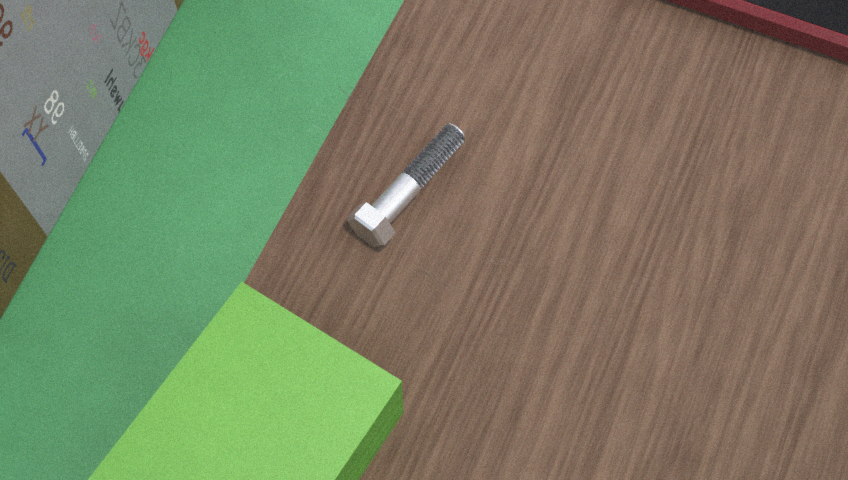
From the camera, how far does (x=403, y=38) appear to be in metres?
0.26

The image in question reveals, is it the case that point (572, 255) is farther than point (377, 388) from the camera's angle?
Yes

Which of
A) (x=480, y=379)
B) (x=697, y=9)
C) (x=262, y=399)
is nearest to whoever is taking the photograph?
(x=262, y=399)

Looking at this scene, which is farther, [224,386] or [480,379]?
[480,379]

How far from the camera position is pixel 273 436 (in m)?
0.20

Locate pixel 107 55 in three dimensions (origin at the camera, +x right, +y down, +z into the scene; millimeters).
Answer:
(-70, -41, 239)

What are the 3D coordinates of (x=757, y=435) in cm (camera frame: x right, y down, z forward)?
(6.8, 4.0, 22.1)

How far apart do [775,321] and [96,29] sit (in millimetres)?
158

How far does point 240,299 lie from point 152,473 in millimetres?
37

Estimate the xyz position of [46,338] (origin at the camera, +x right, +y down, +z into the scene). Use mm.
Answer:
(-81, 21, 230)

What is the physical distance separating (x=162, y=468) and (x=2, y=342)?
0.06 metres

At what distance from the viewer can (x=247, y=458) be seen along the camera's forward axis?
19.7cm

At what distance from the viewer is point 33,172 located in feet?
0.74

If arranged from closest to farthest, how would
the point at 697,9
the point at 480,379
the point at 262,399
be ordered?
the point at 262,399 < the point at 480,379 < the point at 697,9

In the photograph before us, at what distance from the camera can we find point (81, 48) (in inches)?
8.95

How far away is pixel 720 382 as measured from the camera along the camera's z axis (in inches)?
8.89

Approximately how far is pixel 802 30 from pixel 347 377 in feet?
0.46

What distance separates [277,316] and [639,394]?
0.08m

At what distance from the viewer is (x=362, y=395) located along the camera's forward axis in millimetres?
202

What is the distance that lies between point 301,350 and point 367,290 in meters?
0.03

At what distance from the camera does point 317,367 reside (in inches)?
8.06

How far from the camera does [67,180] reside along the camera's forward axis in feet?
0.79

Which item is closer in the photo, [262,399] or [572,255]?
[262,399]
